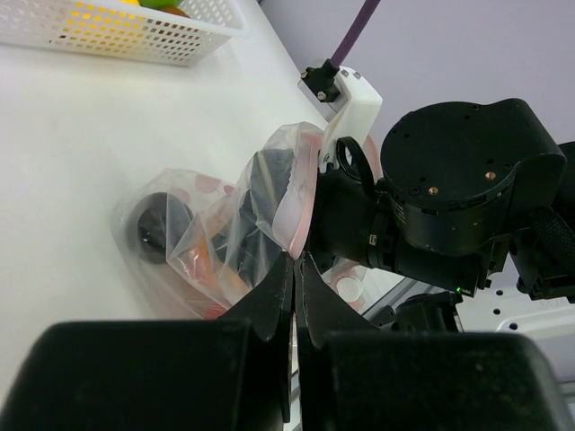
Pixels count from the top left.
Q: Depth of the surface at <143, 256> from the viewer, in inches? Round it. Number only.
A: 14
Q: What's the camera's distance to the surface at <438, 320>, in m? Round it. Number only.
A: 0.38
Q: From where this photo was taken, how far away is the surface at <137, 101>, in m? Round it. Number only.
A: 0.44
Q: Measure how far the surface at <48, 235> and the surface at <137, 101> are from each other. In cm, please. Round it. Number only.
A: 21
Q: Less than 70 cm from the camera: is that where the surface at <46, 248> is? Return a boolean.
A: true
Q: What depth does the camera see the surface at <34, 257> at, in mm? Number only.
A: 288
